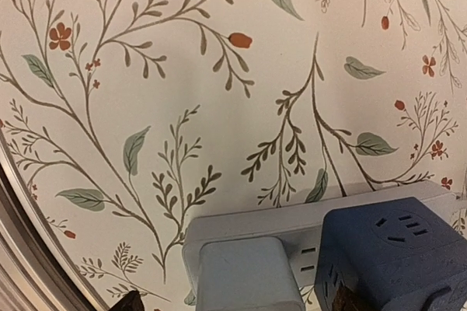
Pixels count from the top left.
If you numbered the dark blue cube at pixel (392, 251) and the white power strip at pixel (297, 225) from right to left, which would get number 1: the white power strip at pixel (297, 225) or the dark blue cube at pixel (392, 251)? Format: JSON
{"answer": "the dark blue cube"}
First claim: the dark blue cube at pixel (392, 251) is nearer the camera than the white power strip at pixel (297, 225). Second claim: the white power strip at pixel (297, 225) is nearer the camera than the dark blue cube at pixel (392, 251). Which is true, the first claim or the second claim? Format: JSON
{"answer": "the first claim"}
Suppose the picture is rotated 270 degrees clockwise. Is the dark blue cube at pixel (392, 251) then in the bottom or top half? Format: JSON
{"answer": "top"}
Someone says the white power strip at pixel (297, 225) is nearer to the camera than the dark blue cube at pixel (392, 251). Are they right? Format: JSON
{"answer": "no"}
